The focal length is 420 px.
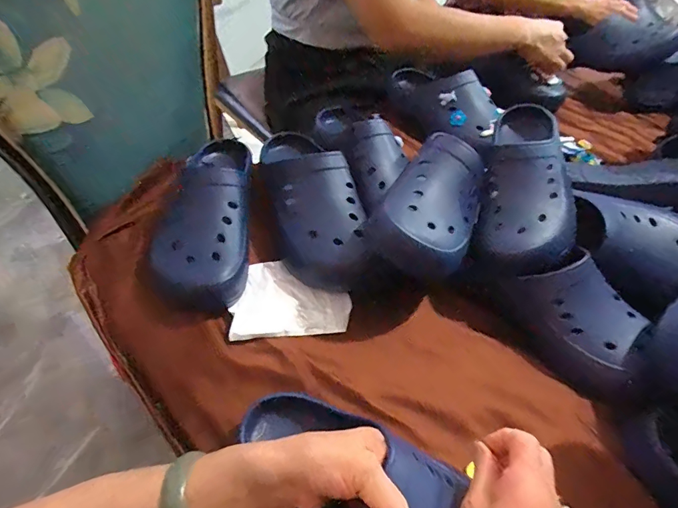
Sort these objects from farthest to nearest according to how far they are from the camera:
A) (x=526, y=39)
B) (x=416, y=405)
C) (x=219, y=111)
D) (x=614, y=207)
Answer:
(x=219, y=111)
(x=526, y=39)
(x=614, y=207)
(x=416, y=405)

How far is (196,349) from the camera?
45.8 centimetres

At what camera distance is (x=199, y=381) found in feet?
1.465

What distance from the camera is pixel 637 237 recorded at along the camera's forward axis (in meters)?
0.512

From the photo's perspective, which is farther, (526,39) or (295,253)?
(526,39)

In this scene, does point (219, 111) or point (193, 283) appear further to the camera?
point (219, 111)

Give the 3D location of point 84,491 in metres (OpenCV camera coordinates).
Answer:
(-0.191, 0.178, 0.316)

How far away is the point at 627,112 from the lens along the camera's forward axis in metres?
0.958

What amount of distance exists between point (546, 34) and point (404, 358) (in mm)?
686

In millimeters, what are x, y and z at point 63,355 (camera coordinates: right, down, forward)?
(-720, 264, 1102)

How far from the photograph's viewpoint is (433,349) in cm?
48.7

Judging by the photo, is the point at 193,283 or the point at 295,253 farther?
the point at 295,253

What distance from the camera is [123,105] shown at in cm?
77.8

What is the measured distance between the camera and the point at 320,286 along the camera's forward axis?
1.692 feet

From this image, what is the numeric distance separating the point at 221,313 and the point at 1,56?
12.79 inches

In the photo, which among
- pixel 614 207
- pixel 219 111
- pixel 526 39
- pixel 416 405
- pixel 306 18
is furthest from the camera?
pixel 219 111

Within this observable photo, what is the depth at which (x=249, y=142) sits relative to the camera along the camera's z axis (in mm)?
1646

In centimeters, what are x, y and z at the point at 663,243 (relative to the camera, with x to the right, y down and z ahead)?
(38.8, -1.3, 50.5)

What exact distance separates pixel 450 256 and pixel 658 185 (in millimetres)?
301

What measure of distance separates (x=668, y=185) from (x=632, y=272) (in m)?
0.132

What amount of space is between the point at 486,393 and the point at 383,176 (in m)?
0.301

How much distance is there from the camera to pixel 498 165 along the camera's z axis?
1.682ft

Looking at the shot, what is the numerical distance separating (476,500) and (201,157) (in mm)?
565
